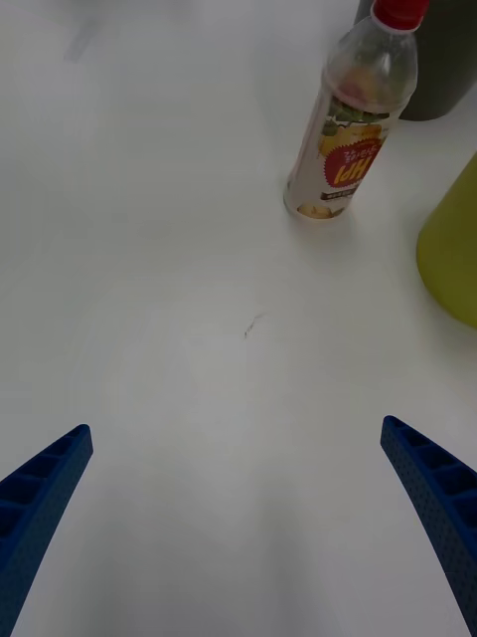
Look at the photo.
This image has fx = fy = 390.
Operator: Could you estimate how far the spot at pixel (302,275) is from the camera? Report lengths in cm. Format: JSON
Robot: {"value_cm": 38.1}
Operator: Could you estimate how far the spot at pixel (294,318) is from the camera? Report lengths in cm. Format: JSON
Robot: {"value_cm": 36.3}
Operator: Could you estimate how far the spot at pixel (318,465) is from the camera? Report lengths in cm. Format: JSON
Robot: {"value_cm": 31.8}
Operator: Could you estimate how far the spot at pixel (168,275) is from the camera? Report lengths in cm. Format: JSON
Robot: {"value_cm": 36.0}
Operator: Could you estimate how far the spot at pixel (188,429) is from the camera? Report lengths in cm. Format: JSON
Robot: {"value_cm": 31.3}
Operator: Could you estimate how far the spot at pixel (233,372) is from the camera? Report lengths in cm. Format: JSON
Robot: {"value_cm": 33.6}
